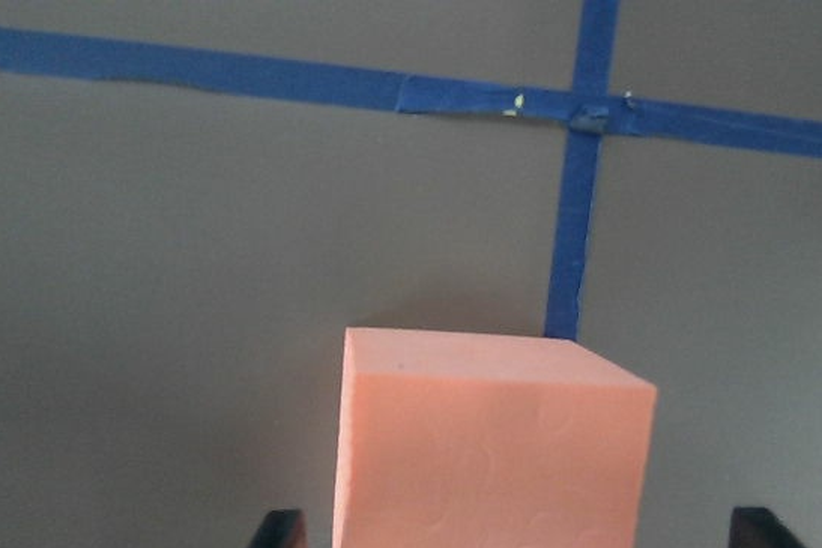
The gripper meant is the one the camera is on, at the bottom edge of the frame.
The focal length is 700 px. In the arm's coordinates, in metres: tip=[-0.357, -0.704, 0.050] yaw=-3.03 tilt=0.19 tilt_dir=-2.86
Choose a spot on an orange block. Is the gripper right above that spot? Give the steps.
Orange block: pixel (493, 451)
Where the gripper would land: (515, 528)
Offset right in the image: about -0.008 m
Offset up in the image: about 0.024 m
Image right, in the arm's axes = (cos(yaw), sin(yaw)) = (cos(-3.03), sin(-3.03)) = (-0.994, -0.111)
Image up, in the arm's axes = (-sin(yaw), cos(yaw)) = (0.111, -0.994)
Move = offset right * image right + offset up * image up = -0.008 * (-0.994, -0.111) + 0.024 * (0.111, -0.994) = (0.011, -0.023) m
Goal = tip + move = (-0.357, -0.704) + (0.011, -0.023) = (-0.346, -0.727) m
Distance to move = sqrt(0.011^2 + (-0.023)^2) = 0.025 m
Lined up (within 0.02 m)? 0.025 >= 0.02, so no
